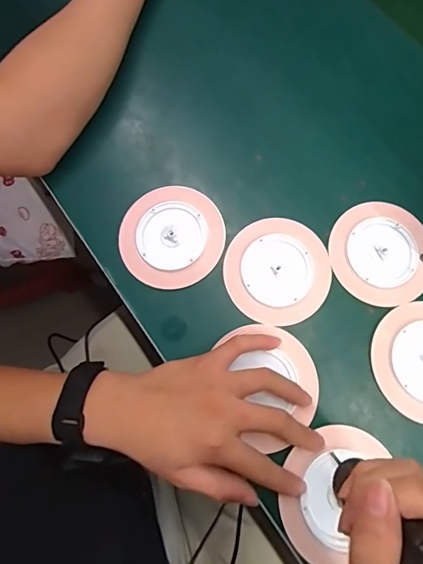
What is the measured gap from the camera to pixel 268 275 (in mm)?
394

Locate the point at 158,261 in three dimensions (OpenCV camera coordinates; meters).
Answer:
(-0.050, -0.023, 0.406)

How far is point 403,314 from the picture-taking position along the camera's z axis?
15.08 inches

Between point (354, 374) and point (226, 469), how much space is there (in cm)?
13.5

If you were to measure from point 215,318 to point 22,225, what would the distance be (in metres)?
0.36

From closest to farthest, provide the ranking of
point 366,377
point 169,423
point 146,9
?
point 169,423 < point 366,377 < point 146,9

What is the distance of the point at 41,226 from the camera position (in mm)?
608

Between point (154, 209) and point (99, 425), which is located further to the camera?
point (154, 209)

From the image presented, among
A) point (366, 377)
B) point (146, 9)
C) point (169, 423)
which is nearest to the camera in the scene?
point (169, 423)

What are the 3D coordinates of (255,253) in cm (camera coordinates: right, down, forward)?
(4.3, -3.0, 39.8)

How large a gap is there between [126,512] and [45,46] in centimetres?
44.4

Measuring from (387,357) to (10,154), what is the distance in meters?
0.39

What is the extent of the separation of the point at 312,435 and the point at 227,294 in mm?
139

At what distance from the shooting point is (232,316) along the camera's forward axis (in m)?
0.40

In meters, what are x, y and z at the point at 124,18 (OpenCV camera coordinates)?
(-0.098, -0.295, 0.419)

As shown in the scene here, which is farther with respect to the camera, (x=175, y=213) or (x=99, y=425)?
(x=175, y=213)

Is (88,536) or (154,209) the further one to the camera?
(154,209)

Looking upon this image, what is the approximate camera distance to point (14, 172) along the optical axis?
396 mm

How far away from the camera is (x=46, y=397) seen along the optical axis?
1.264ft

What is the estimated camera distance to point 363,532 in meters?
0.20

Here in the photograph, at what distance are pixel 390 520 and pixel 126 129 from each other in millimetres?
396

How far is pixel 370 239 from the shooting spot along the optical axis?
39.3 cm

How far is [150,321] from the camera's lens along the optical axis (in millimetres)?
400
